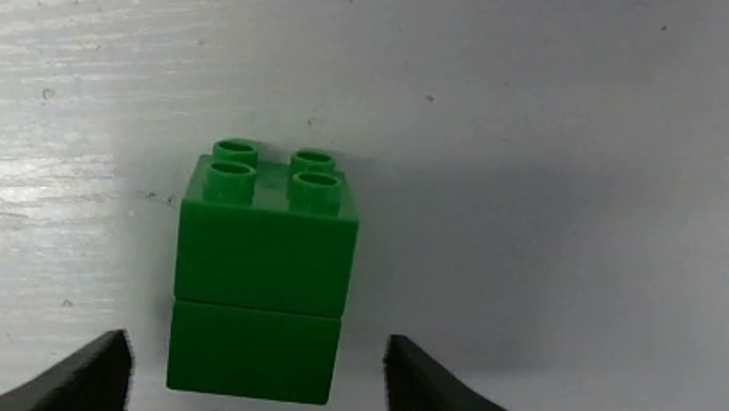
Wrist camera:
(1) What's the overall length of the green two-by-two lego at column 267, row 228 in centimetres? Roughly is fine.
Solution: Around 5 cm.
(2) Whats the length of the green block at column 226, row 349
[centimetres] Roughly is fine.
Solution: Around 3 cm.
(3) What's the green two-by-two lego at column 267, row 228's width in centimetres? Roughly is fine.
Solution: Around 3 cm.
